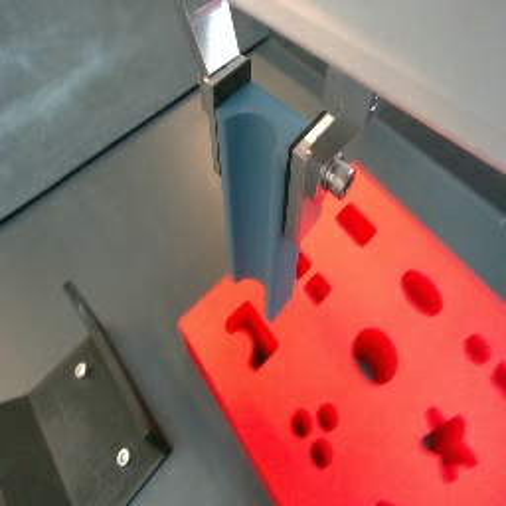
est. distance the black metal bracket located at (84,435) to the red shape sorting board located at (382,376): 261 mm
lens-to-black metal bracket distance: 262 mm
